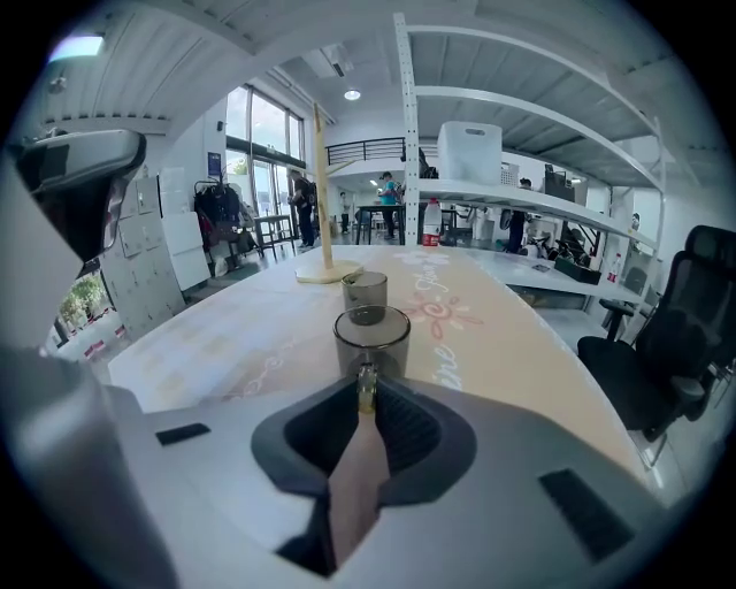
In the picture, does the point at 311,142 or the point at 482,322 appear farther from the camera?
the point at 311,142

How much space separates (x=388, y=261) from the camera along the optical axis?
46.7 centimetres

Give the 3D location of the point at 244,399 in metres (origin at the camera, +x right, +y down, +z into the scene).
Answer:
(-0.098, 0.087, 0.108)

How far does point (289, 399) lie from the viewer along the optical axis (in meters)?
0.11

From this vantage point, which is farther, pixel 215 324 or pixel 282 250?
pixel 282 250

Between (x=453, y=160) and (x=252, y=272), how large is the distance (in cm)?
273.4

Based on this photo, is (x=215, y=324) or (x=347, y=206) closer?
(x=215, y=324)

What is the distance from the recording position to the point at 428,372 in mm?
134

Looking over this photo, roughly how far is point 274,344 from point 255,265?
3131mm

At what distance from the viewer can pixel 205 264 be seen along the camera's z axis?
6.590ft

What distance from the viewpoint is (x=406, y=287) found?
302 millimetres

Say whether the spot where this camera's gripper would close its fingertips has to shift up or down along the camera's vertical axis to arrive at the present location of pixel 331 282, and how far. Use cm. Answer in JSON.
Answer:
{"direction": "up", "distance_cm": 7.0}

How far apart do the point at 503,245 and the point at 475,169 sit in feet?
12.67

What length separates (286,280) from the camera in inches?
14.33

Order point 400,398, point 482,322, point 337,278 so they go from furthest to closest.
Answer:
point 337,278 → point 482,322 → point 400,398

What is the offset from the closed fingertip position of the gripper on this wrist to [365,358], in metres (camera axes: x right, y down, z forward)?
(0.006, -0.005, 0.012)

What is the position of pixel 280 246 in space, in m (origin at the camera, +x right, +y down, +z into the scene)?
(-1.932, -0.990, 3.594)

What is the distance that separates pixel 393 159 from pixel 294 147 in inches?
123.37

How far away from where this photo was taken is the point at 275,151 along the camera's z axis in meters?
3.43

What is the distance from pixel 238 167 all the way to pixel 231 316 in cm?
438.4

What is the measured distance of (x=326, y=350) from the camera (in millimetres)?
166

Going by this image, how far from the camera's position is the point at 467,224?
13.224ft

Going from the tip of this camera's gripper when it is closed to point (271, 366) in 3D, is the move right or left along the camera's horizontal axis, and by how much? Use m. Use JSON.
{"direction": "left", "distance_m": 0.082}

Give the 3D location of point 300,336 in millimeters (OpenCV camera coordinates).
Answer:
(-74, 52, 186)

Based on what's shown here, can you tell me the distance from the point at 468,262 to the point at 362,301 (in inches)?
15.24

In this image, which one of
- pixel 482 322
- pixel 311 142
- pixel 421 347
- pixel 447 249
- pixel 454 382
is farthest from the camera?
pixel 311 142

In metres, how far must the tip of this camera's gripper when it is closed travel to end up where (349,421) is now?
0.03
